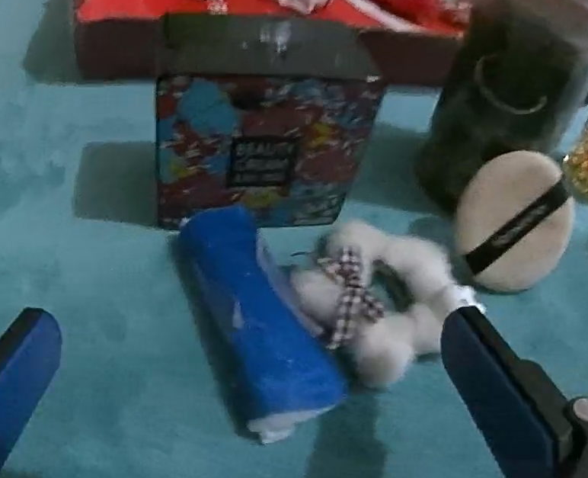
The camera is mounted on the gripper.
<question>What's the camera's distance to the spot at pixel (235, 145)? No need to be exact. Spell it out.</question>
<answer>Fourteen centimetres.</answer>
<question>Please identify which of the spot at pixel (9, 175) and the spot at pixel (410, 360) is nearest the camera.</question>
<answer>The spot at pixel (410, 360).</answer>
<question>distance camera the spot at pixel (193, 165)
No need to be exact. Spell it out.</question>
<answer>Fourteen centimetres.</answer>
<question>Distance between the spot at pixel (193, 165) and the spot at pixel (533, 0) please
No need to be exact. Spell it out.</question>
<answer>Thirteen centimetres.</answer>
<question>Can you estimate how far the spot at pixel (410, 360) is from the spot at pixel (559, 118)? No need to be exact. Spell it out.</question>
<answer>Eleven centimetres.</answer>
